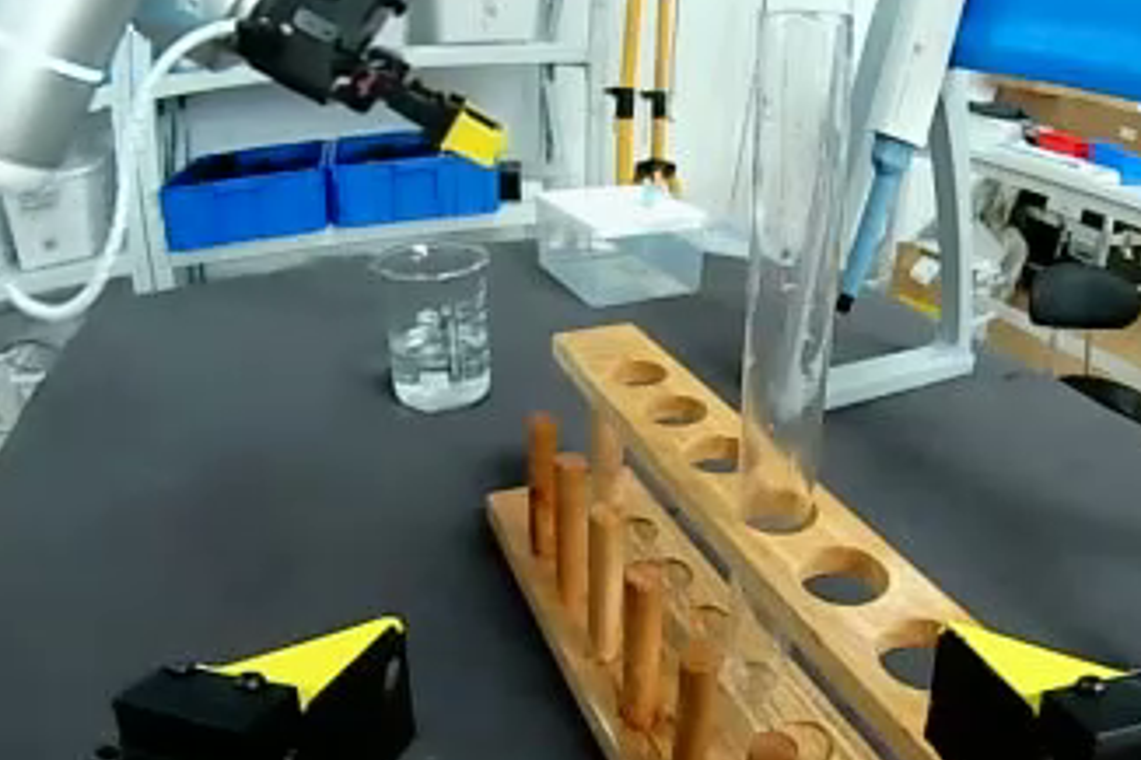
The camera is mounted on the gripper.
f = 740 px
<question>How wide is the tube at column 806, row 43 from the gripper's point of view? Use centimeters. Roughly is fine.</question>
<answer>approximately 2 cm</answer>
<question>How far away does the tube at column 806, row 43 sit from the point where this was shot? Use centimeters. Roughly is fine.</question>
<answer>approximately 14 cm</answer>
